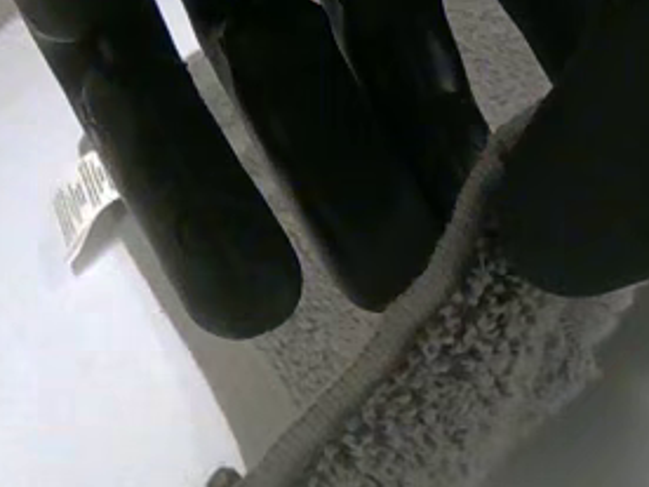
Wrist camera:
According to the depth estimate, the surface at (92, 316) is three hundred seventy-five millimetres from the camera.
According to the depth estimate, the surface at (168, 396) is three hundred sixteen millimetres from the camera.
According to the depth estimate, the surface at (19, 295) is four hundred twenty millimetres from the camera.
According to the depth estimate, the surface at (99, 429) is three hundred twenty-four millimetres from the camera.
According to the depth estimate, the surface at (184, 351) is three hundred twenty-seven millimetres from the camera.
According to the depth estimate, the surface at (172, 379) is three hundred twenty-one millimetres from the camera.
